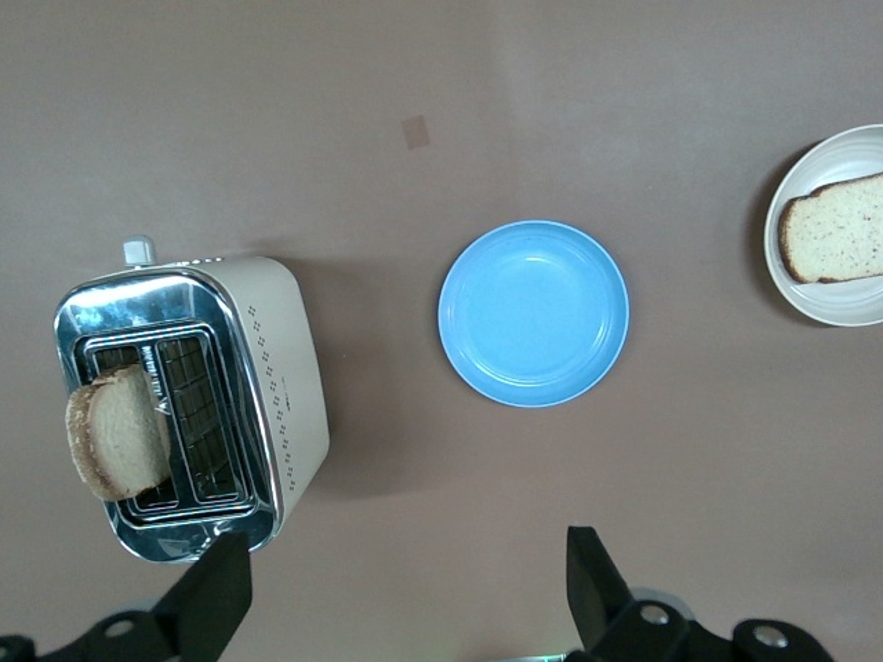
Question: If you stood in front of the camera looking at it, would the toaster be on your left?
Answer: no

Question: Which side of the toaster would you tap to send it toward the middle of the picture, right or left?
Answer: left

